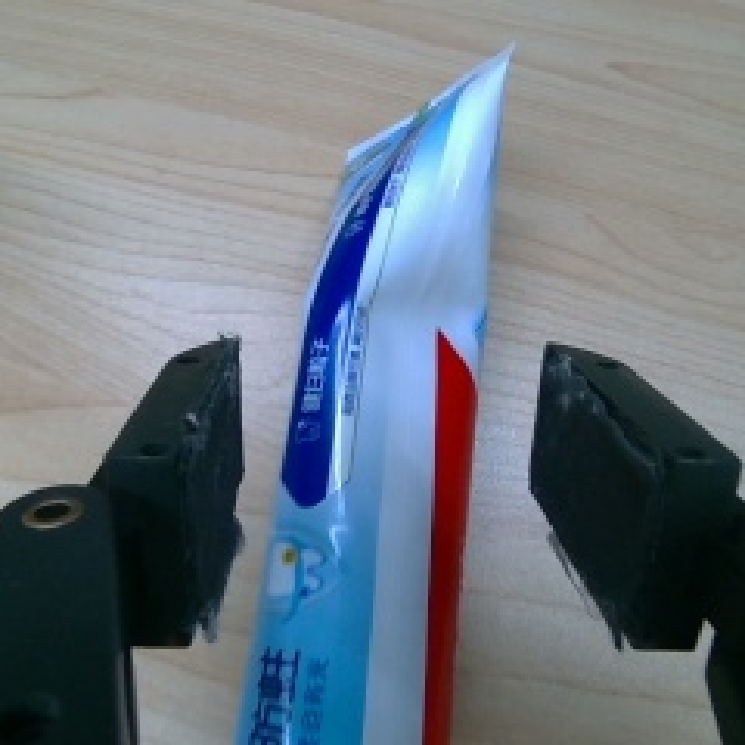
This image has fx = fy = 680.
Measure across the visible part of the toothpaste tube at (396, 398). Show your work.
Real span ≈ 3.5 cm
Endpoints: (295, 390), (472, 405)
Apparent span = √((472 − 295)² + (405 − 390)²) = 178 px
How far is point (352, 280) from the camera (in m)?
0.137
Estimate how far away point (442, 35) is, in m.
0.225
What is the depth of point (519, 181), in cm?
19.7
